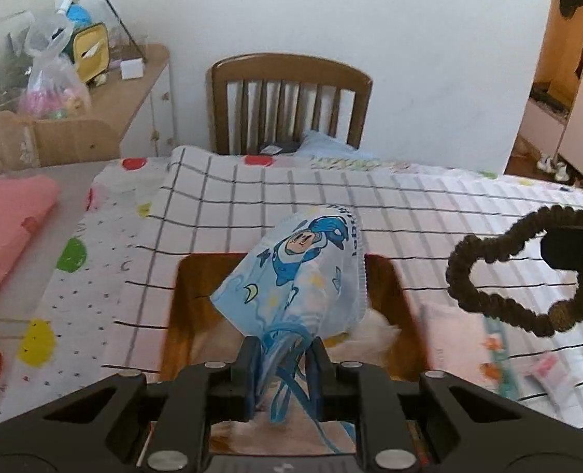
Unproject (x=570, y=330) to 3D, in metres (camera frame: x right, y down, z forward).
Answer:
(0.317, 0.102, 0.346)

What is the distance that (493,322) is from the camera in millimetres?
327

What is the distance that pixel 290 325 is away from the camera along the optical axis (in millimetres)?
125

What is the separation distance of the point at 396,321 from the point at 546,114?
297.7 cm

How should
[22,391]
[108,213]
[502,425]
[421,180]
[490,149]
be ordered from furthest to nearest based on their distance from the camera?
[490,149], [421,180], [108,213], [22,391], [502,425]

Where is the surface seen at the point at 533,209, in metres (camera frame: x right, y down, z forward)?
(0.389, -0.047, 0.536)

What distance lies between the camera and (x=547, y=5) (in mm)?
979

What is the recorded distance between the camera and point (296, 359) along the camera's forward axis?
123mm

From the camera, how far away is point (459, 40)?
1.07m

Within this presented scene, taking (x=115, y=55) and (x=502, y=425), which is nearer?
(x=502, y=425)

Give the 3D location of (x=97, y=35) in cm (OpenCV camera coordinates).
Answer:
(-45.2, -48.0, 74.2)

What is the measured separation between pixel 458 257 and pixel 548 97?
3.12m

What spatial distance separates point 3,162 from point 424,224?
0.65 m

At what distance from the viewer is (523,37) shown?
1.06 m

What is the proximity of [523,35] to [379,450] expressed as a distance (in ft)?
4.90

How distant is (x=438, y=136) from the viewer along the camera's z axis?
4.264ft

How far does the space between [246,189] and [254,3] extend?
2.499ft

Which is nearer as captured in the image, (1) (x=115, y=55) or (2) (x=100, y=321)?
(2) (x=100, y=321)

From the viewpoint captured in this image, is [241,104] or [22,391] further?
[241,104]

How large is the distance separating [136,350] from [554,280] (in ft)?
1.58

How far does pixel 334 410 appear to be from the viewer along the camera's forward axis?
0.09 meters

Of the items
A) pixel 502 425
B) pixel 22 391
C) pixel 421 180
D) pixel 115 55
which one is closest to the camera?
pixel 502 425

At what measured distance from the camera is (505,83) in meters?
1.18
